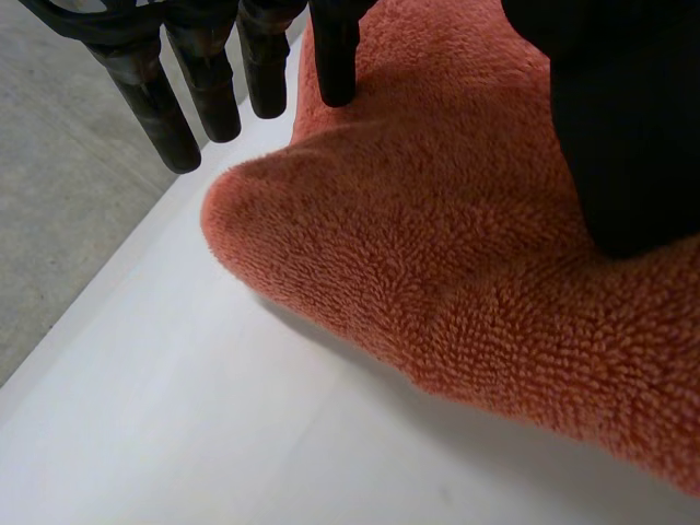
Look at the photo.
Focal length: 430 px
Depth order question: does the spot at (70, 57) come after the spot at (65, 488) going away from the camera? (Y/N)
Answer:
Y
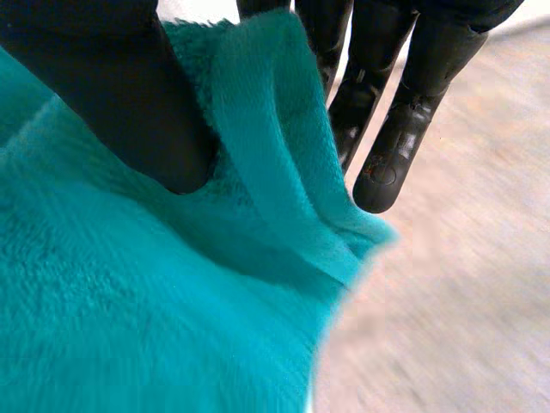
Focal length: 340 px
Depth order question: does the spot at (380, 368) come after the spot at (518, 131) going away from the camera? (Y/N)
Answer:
N
